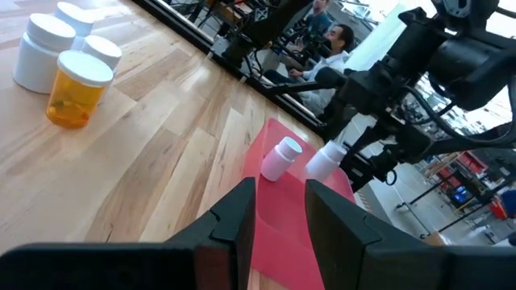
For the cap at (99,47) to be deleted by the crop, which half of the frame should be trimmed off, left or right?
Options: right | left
left

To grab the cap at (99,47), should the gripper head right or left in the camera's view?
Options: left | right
left

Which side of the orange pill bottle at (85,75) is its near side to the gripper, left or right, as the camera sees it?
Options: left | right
right

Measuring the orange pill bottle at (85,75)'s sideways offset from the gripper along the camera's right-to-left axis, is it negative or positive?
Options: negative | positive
positive

